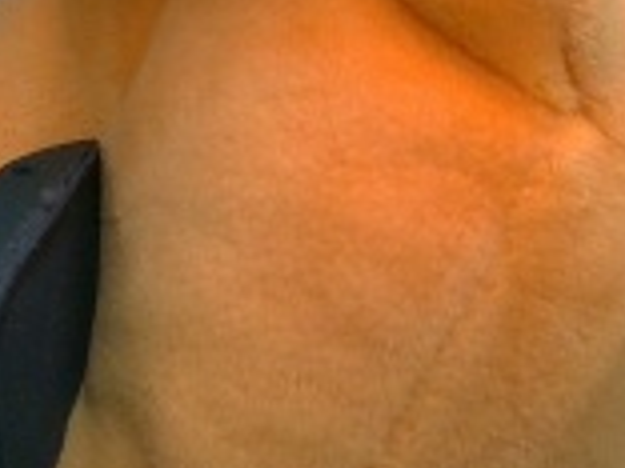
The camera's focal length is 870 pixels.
[INFO] the surface at 522,462 depth value: 8 centimetres.
[INFO] camera range to the surface at 102,242: 9 centimetres.
[INFO] the surface at 394,246 depth value: 8 centimetres.
[INFO] camera range to the toy located at 334,194: 8 centimetres.
